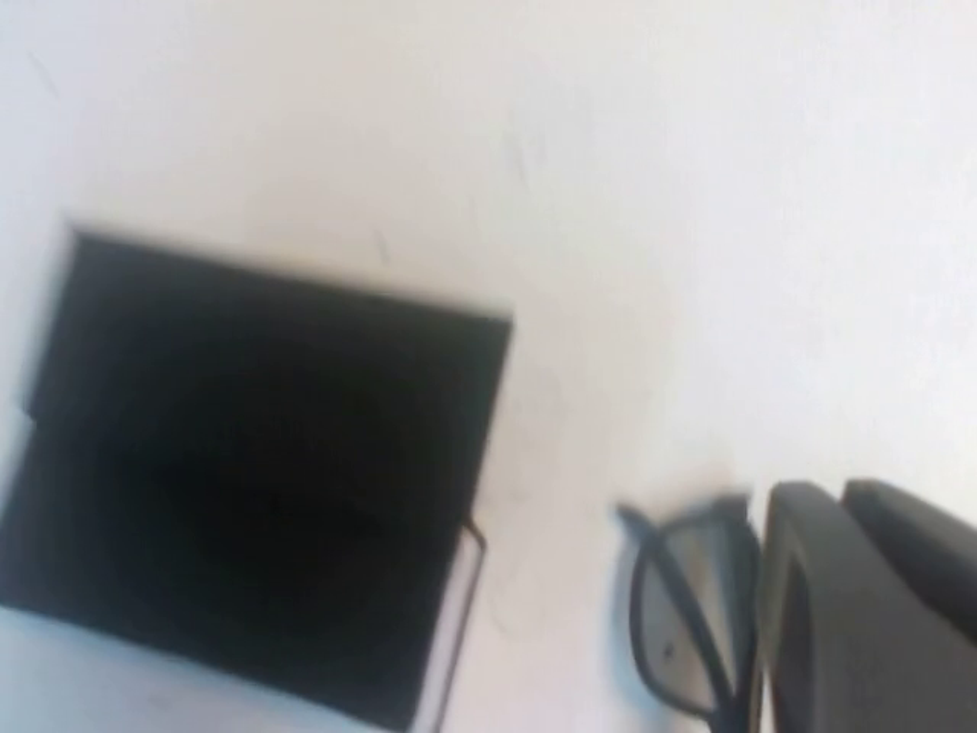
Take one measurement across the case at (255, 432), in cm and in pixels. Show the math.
Real size ≈ 13.3 cm
Opposite edges: (198, 660), (294, 278)
Size in pixels = sqrt((294 - 198)^2 + (660 - 278)^2) = 394 px
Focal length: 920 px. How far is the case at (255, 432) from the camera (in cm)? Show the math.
Distance = focal length * real size / size in pixels = 920 * 13.3 / 394 = 31.1 cm
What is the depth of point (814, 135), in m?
0.35
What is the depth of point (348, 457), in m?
0.31
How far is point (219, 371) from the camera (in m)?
0.33
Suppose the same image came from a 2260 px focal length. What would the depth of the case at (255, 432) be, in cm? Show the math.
Distance = focal length * real size / size in pixels = 2260 * 13.3 / 394 = 76.3 cm
